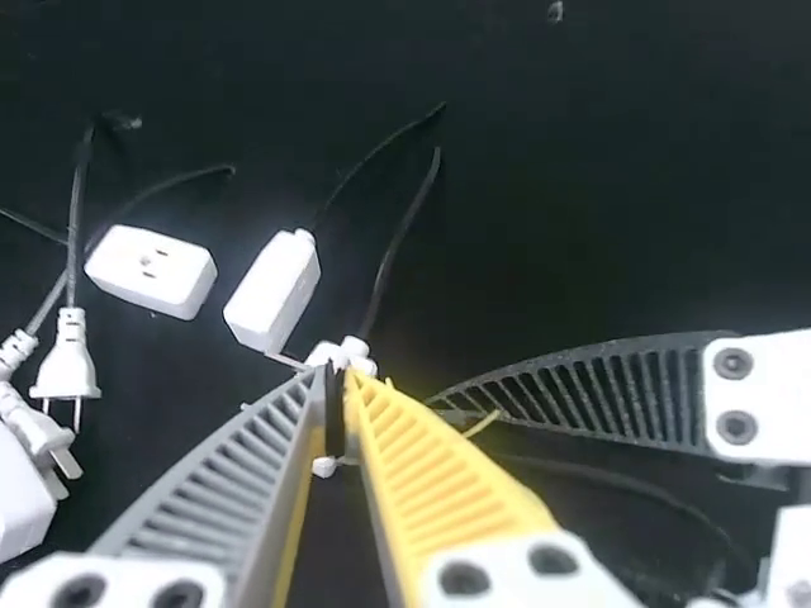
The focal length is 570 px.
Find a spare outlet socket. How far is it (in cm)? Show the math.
Pixel: (150, 269)
Opposite edges: (93, 251), (209, 289)
Size in pixels = sqrt((209 - 93)^2 + (289 - 251)^2) = 122 px
True size: about 5.3 cm
Depth = focal length * true size / size in pixels = 570 * 5.3 / 122 = 24.8 cm
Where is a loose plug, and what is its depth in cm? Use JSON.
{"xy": [63, 367], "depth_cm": 23.5}
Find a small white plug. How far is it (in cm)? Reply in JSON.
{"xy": [344, 354], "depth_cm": 24.1}
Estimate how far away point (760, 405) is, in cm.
9.2
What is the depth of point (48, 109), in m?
0.317
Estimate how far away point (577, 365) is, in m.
0.111
